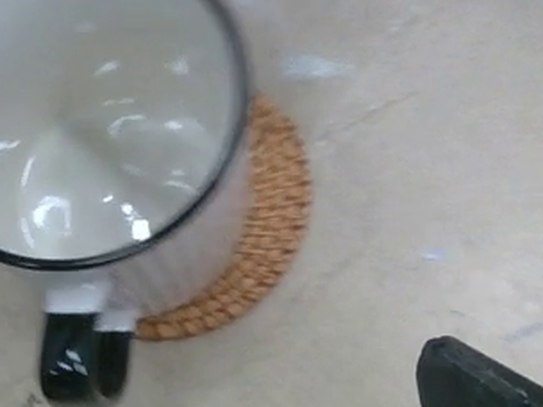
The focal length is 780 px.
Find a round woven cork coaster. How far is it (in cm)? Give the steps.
Position in the image: (279, 163)
Opposite edges: (193, 335), (298, 132)
Apparent span = √((298 − 193)² + (335 − 132)²) = 229 px
Real span ≈ 8.5 cm
Depth = focal length × real span / apparent span = 780 × 8.5 / 229 = 29.0 cm
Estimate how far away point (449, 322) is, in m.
0.276
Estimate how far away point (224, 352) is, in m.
0.277
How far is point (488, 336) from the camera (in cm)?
27.4
